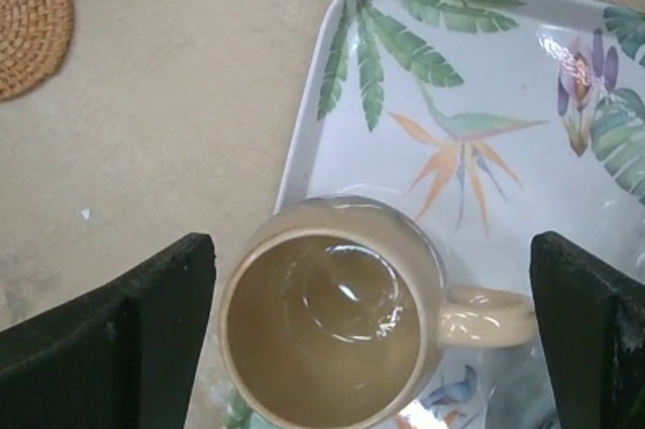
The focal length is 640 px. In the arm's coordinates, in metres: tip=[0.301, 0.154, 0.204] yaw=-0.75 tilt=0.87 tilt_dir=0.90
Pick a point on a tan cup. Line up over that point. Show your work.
Tan cup: pixel (341, 314)
Where the gripper would land: (406, 196)
Error right in the picture ≈ -0.033 m
Error up in the picture ≈ -0.061 m
Picture right, in the arm's axes = (cos(yaw), sin(yaw)) = (cos(-0.75), sin(-0.75)) = (0.732, -0.682)
Picture up, in the arm's axes = (-sin(yaw), cos(yaw)) = (0.682, 0.732)
Move = error right × picture right + error up × picture up = -0.033 × (0.732, -0.682) + (-0.061) × (0.682, 0.732) = (-0.066, -0.022) m
Goal = tip + move = (0.301, 0.154) + (-0.066, -0.022) = (0.235, 0.132) m
Length of the move = √((-0.066)² + (-0.022)²) = 0.070 m
Lined up before moving (within 0.02 m)? 0.070 ≥ 0.02, so no
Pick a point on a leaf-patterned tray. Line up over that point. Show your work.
Leaf-patterned tray: pixel (507, 111)
Where the gripper would land: (406, 196)
Error right in the picture ≈ 0.052 m
Error up in the picture ≈ 0.044 m
Picture right, in the arm's axes = (cos(yaw), sin(yaw)) = (cos(-0.75), sin(-0.75)) = (0.732, -0.682)
Picture up, in the arm's axes = (-sin(yaw), cos(yaw)) = (0.682, 0.732)
Move = error right × picture right + error up × picture up = 0.052 × (0.732, -0.682) + 0.044 × (0.682, 0.732) = (0.068, -0.003) m
Goal = tip + move = (0.301, 0.154) + (0.068, -0.003) = (0.369, 0.151) m
Length of the move = √(0.068² + (-0.003)²) = 0.068 m
Lined up before moving (within 0.02 m)? 0.068 ≥ 0.02, so no
